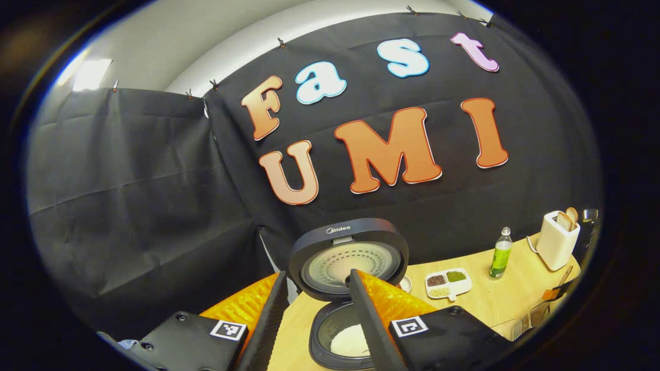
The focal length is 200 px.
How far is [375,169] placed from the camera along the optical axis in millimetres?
728

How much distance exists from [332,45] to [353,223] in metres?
0.908

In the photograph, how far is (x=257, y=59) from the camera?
85.4cm

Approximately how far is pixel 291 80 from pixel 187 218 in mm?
897

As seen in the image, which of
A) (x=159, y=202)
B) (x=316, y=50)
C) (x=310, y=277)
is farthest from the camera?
(x=316, y=50)

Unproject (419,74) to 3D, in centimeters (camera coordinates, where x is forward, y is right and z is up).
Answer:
(58.1, 36.6, 49.4)

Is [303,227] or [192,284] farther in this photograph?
[303,227]

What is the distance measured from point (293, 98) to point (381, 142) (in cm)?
47.5

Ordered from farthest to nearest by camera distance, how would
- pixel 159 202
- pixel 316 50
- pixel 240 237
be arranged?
1. pixel 240 237
2. pixel 316 50
3. pixel 159 202

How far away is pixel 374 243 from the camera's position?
1.014 ft

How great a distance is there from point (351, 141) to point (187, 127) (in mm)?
914

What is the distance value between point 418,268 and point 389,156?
1.715ft

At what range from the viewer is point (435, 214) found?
657 millimetres

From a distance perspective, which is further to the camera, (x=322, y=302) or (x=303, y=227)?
(x=303, y=227)

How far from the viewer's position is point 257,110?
904mm

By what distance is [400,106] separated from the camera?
0.639 m

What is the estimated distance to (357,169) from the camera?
75.5 cm

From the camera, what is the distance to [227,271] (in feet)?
2.580

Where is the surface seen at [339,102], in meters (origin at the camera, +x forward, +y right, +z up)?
(0.734, 0.046, 0.392)

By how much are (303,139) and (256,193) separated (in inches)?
19.17

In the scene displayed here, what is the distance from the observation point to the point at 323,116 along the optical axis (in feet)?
2.539

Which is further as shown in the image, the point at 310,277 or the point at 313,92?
the point at 313,92

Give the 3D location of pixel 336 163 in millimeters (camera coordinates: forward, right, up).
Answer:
(793, 29, 102)
